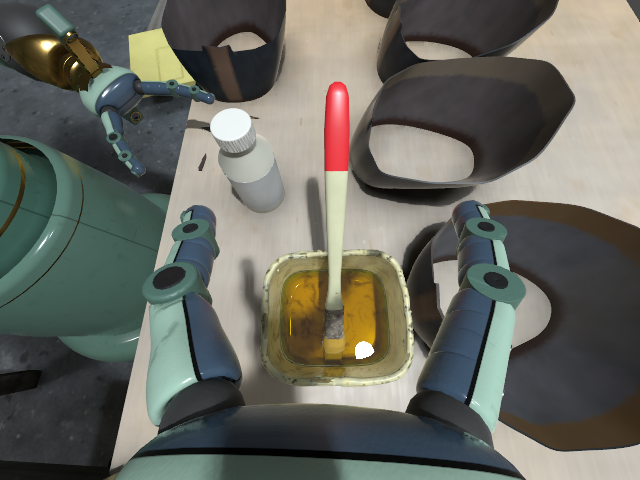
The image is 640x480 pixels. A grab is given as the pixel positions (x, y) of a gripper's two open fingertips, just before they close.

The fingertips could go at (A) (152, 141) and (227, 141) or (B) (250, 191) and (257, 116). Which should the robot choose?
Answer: B

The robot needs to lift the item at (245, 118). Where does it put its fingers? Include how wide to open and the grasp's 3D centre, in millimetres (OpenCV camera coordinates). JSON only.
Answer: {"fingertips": [[210, 169], [279, 140]], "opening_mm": 63, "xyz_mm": [-64, -73, 213]}

